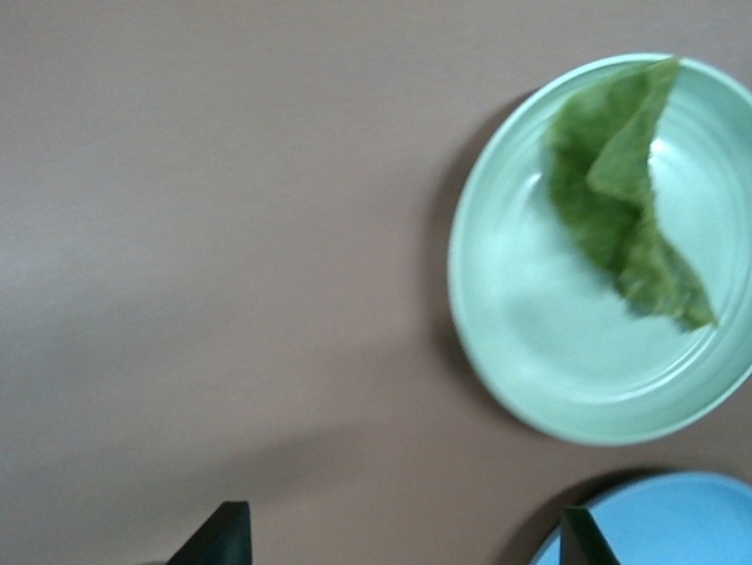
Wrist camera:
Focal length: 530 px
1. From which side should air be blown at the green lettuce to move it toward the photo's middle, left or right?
right
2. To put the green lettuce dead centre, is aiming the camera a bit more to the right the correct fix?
yes
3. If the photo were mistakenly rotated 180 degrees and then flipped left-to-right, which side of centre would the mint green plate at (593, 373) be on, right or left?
right
